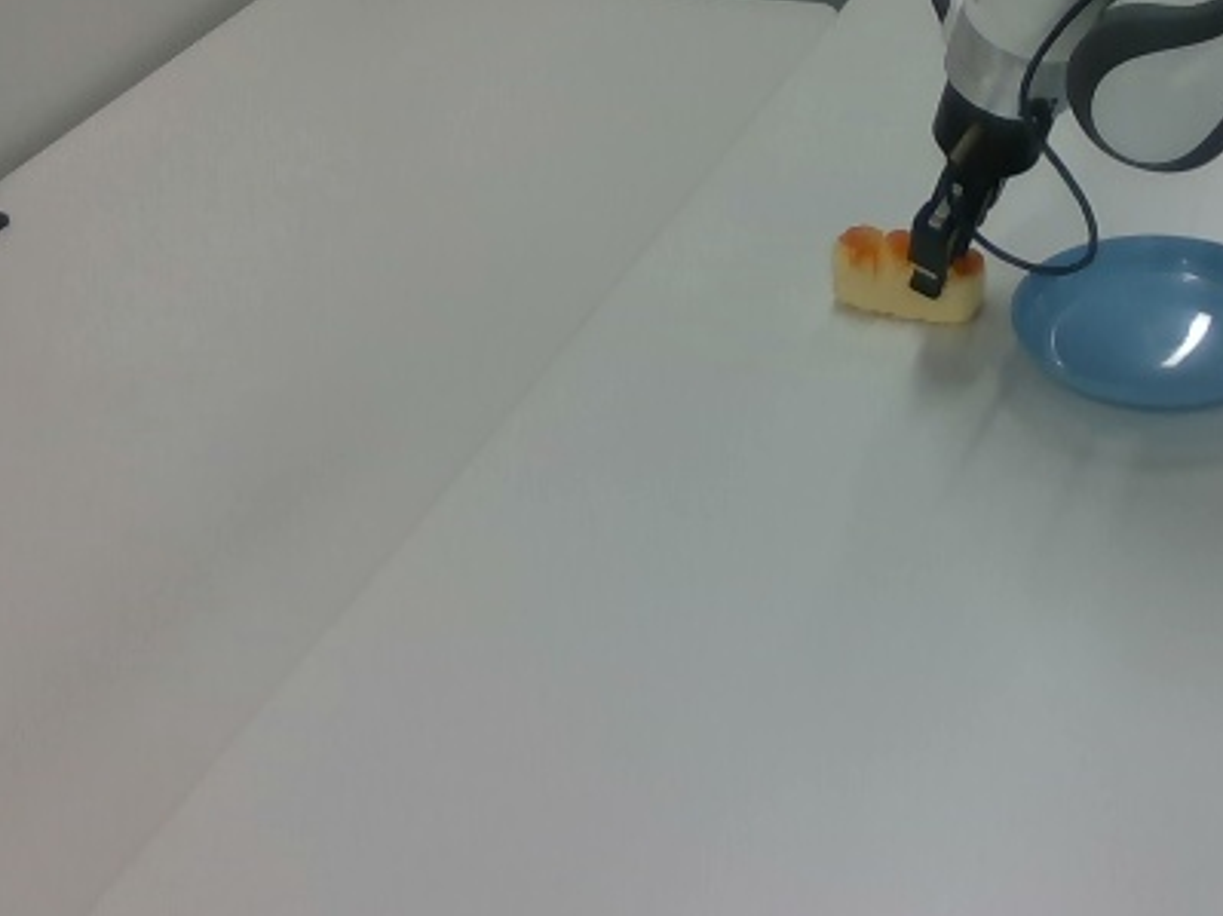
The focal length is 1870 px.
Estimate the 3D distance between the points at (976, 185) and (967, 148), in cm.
3.2
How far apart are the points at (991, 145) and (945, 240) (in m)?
0.069
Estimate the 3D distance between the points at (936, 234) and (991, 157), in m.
0.061
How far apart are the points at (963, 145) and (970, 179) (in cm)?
2.5
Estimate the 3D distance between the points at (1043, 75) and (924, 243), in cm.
15.0
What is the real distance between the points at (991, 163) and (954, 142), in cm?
2.7
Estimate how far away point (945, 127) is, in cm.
119.6
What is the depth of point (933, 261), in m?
1.251
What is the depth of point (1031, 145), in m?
1.188
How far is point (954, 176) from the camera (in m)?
1.208
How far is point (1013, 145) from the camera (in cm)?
118.2
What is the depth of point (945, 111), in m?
1.193
